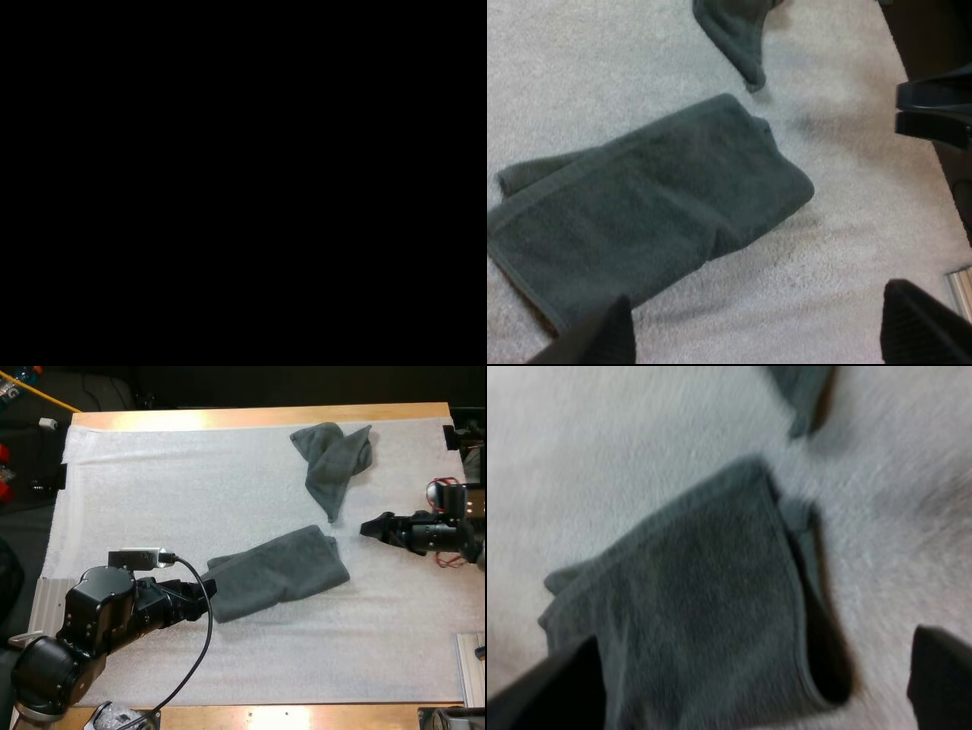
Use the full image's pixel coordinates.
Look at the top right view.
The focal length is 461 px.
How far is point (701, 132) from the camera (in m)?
0.460
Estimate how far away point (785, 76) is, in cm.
56.8
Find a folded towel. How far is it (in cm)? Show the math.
Pixel: (646, 219)
Edges: (622, 137), (672, 283)
Span in the image = √((672 − 622)² + (283 − 137)²) = 154 px
Physical span ≈ 13.6 cm
Depth = focal length × physical span / span in the image = 461 × 13.6 / 154 = 40.7 cm
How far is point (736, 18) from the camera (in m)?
0.518
